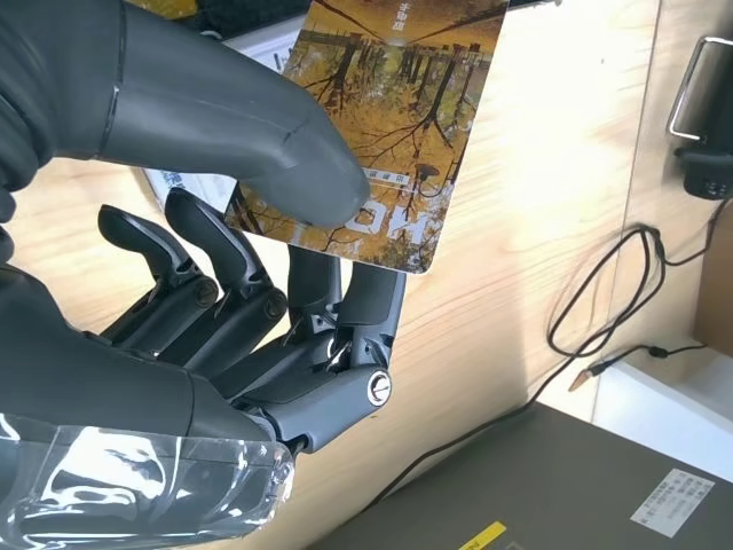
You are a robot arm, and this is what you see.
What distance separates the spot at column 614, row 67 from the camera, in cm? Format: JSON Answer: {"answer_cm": 39.5}
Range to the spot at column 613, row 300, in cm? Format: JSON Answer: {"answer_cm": 53.7}
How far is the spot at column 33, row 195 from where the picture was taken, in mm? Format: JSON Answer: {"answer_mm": 228}
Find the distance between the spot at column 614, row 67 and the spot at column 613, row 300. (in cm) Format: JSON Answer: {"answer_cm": 24.8}
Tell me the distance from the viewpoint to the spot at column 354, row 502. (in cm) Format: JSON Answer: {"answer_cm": 42.9}
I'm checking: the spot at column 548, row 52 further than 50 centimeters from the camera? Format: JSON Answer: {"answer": false}
